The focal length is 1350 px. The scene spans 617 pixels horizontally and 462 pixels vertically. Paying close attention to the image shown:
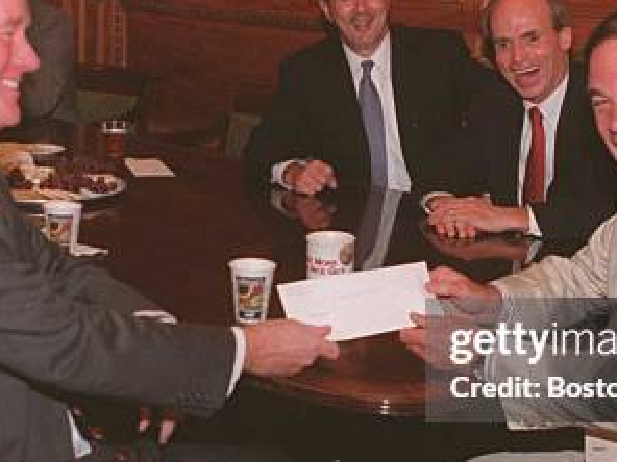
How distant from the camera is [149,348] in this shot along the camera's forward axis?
2044 mm

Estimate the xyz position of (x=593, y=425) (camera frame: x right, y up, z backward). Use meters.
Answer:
(0.46, -0.31, -2.17)

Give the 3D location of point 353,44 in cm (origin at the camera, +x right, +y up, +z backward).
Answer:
(14, 59, -428)

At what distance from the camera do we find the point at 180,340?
2088 millimetres

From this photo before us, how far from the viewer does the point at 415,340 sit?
2.35 meters

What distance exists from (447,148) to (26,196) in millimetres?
1323

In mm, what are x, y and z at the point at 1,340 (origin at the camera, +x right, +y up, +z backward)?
(-429, -152, -1888)

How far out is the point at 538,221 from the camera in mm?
3247

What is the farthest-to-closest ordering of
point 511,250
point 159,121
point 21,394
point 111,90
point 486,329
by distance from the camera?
point 159,121 → point 111,90 → point 511,250 → point 486,329 → point 21,394

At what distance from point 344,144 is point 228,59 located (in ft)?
7.04

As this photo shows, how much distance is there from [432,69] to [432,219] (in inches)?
48.1

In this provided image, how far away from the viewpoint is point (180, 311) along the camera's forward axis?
2506 mm

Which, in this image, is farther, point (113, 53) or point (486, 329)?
point (113, 53)

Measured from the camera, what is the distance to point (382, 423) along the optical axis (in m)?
3.88

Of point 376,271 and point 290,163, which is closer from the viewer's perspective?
point 376,271

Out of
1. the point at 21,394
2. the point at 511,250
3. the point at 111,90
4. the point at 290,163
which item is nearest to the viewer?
the point at 21,394

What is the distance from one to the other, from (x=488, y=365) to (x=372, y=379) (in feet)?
0.72

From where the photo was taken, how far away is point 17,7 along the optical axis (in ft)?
6.63

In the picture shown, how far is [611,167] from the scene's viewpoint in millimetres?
3800

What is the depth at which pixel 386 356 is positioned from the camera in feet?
7.58

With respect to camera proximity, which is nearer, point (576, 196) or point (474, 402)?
point (474, 402)

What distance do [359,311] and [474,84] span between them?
204cm

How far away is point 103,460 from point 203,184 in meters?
1.56
